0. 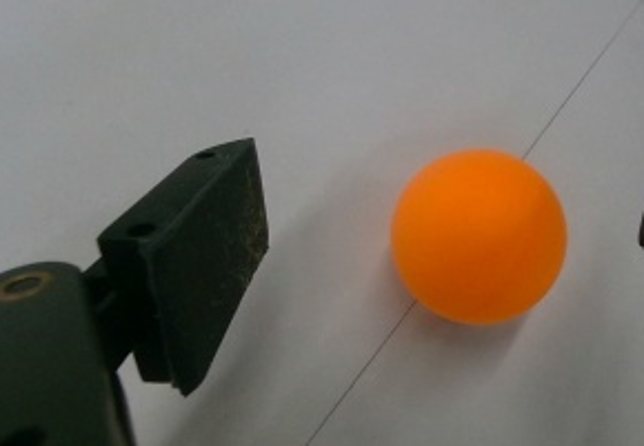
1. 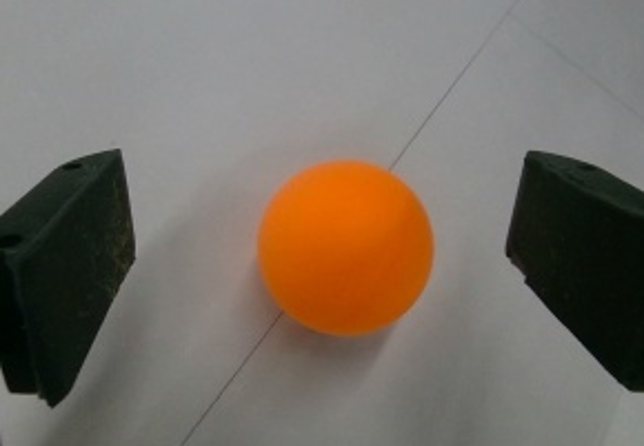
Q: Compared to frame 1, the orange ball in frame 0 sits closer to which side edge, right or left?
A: Right.
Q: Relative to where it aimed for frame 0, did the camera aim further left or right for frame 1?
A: Right.
